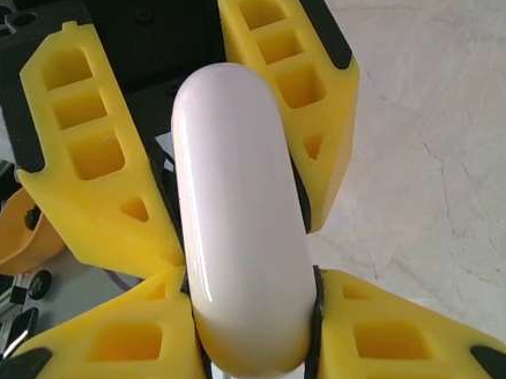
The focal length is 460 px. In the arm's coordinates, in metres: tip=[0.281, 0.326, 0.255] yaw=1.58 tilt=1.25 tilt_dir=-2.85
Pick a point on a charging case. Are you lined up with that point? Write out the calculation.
Charging case: pixel (239, 218)
Spot straight below the gripper: (258, 298)
Offset right in the picture ≈ 0.015 m (measured in the arm's xy plane; from this camera angle, the point appears left of the landing spot)
Offset up in the picture ≈ 0.004 m
Picture right, in the arm's axes = (cos(yaw), sin(yaw)) = (cos(1.58), sin(1.58)) = (-0.009, 1.000)
Picture up, in the arm's axes = (-sin(yaw), cos(yaw)) = (-1.000, -0.009)
Move = offset right * picture right + offset up * picture up = 0.015 * (-0.009, 1.000) + 0.004 * (-1.000, -0.009) = (-0.004, 0.015) m
New position = tip + move = (0.281, 0.326) + (-0.004, 0.015) = (0.277, 0.341) m
Length of the move = sqrt((-0.004)^2 + 0.015^2) = 0.016 m
Lined up (within 0.02 m)? 0.016 < 0.02, so yes
